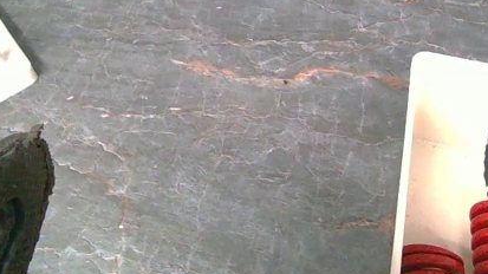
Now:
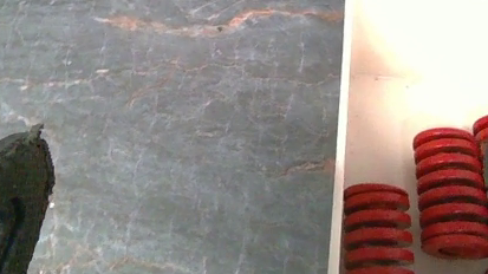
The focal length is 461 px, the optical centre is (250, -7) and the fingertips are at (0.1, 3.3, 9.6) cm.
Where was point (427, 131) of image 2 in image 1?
[485, 201]
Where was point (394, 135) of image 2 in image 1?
[451, 203]
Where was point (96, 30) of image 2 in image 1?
[172, 70]
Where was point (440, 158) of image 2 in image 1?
out of view
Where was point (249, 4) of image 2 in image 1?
[315, 61]
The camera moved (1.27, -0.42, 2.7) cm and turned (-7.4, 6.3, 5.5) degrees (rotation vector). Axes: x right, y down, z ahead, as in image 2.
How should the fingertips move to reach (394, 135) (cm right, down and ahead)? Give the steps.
Same point in image 1: (451, 203)
Lens distortion: small, but the shift is too small to rely on once the turn is undone
Depth ≈ 24.6 cm
Right of the camera = (x - centre x) × depth / focal length = (394 - 250) × 24.6 / 461 = 7.7 cm
Down from the camera = (y - centre y) × depth / focal length = (135 - (-7)) × 24.6 / 461 = 7.6 cm
From the fingertips = (right, down, depth) - fingertips = (7.7, 7.6, 24.6) - (0.1, 3.3, 9.6) = (7.6, 4.3, 15.0) cm
Would closing now pinch that exact spot? no
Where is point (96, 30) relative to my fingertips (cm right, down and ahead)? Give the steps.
Same point in image 1: (172, 70)
Lens distortion: small
Corrected for the turn = (172, 70) rotated by (7.4, -6.3, -5.5) degrees = (125, 21)
Shift in x = 125 - 96 = 29 px
Pixels from centre = 125 - 250 = -125 px
Depth = (focal length × move right - pixels from centre × move ahead) / shift = (461 × 1.27 - (-125) × 2.7) / 29 = (585.47 - (-337.5)) / 29 = 922.97 / 29 = 31.8 cm
Right of the camera = (x - centre x) × depth / focal length = (96 - 250) × 31.8 / 461 = -10.6 cm
Down from the camera = (y - centre y) × depth / focal length = (30 - (-7)) × 31.8 / 461 = 2.6 cm
From the fingertips = (right, down, depth) - fingertips = (-10.6, 2.6, 31.8) - (0.1, 3.3, 9.6) = (-10.7, -0.7, 22.2) cm
Would closing now pinch that exact spot? no
